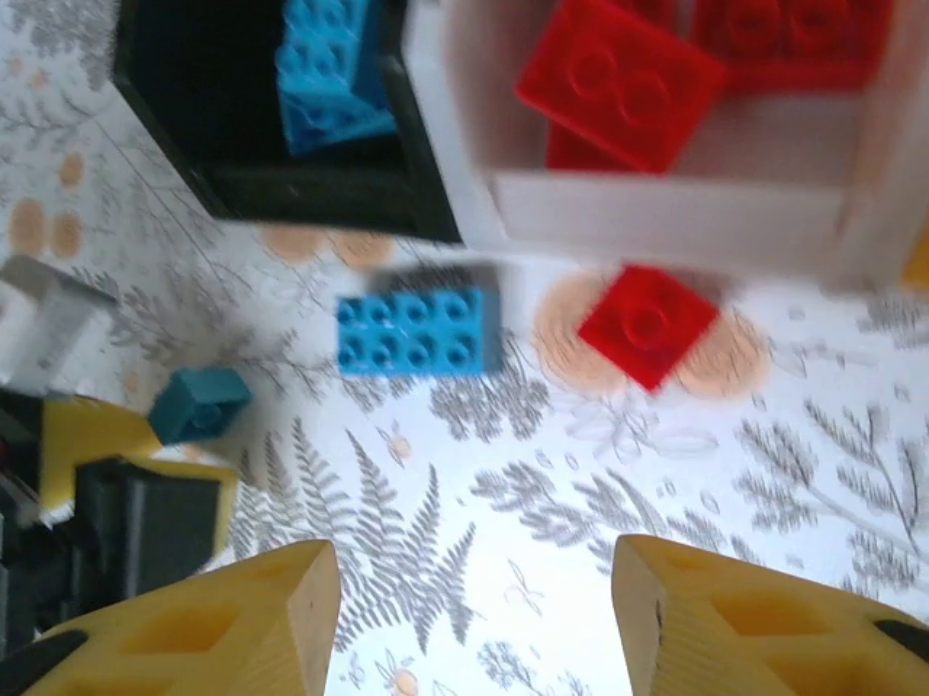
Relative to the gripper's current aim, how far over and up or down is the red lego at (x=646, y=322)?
Jog 5.4 cm to the right and 0.5 cm up.
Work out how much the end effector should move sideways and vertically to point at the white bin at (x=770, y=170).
Just 9.4 cm to the right and 4.8 cm up.
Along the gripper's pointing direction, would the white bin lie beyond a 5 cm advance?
yep
